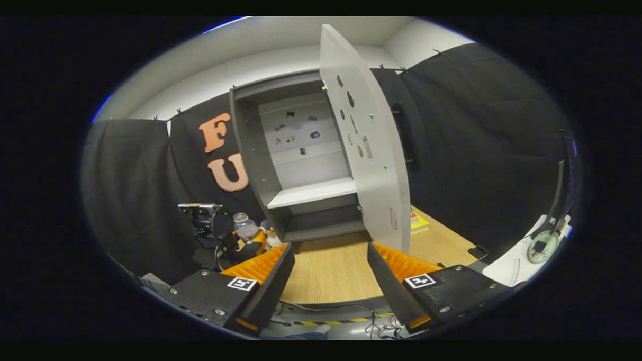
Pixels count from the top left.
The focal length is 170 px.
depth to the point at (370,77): 18.4 cm.
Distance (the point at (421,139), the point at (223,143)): 140.9 cm.
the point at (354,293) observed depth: 46.4 cm.
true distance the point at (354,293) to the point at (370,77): 68.4 cm.
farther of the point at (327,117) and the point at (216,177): The point at (216,177).
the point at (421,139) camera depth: 102.0 cm.
